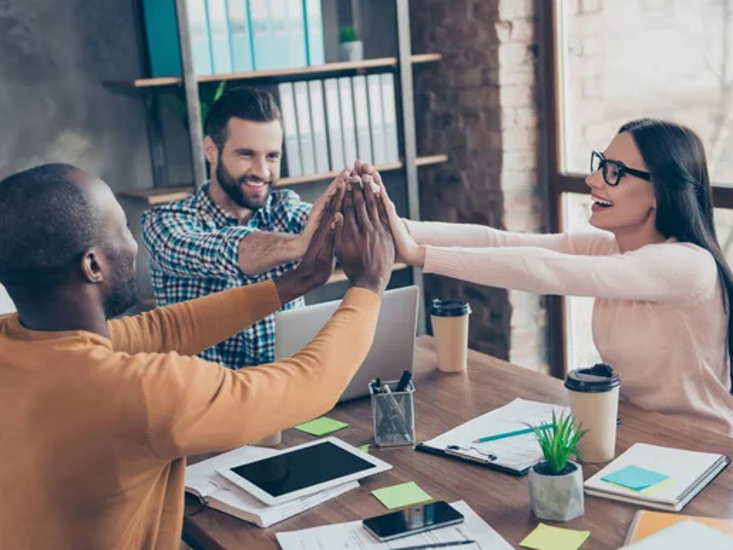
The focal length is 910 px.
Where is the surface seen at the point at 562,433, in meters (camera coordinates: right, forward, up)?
(0.31, 1.43, -0.25)

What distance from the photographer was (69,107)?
3.32 meters

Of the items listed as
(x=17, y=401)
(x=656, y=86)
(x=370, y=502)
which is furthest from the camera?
(x=656, y=86)

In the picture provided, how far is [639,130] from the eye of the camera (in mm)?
2097

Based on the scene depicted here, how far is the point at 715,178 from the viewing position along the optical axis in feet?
10.1

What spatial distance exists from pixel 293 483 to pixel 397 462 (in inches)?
8.5

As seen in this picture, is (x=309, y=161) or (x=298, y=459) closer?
(x=298, y=459)

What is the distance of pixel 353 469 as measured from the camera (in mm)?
1614

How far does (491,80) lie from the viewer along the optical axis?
11.7ft

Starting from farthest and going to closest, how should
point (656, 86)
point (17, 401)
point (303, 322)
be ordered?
point (656, 86) → point (303, 322) → point (17, 401)

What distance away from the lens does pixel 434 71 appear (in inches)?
151

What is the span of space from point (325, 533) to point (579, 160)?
8.16 ft

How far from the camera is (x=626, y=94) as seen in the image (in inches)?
133

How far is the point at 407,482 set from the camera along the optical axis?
1.59 meters

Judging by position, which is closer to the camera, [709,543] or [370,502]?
[709,543]

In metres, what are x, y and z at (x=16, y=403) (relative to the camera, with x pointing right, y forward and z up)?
(-0.49, 1.25, -0.18)

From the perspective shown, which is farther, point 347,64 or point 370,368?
point 347,64

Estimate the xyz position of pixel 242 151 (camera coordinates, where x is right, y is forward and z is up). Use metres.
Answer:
(-0.36, 2.61, 0.36)

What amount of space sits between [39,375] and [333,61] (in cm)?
275

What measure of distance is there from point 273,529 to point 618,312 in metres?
1.02

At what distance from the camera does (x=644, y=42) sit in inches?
129

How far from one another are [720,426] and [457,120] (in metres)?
2.10

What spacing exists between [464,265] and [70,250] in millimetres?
1018
